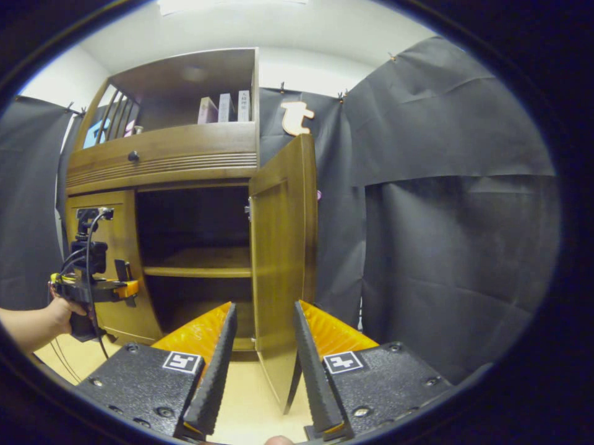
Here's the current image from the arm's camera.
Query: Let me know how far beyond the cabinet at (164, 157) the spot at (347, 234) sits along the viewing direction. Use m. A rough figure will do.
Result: Around 0.83 m.
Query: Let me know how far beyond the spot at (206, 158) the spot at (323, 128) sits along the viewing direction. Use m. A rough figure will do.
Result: Around 0.84 m.
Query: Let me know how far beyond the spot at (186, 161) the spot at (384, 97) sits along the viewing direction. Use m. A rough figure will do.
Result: Around 0.41 m.
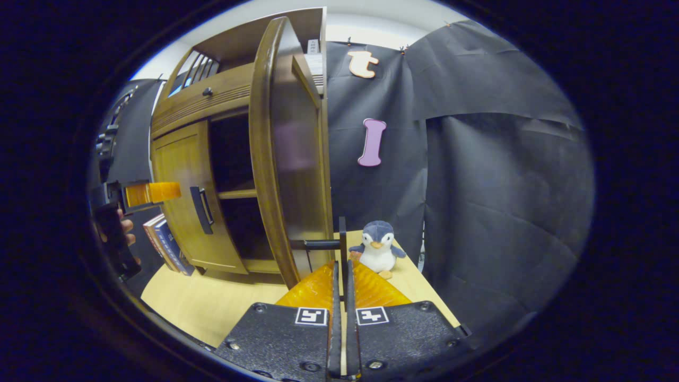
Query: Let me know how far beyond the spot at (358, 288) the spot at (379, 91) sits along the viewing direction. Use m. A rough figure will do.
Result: Around 0.83 m.
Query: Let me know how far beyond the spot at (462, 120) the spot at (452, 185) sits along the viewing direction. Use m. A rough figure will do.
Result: Around 0.16 m.
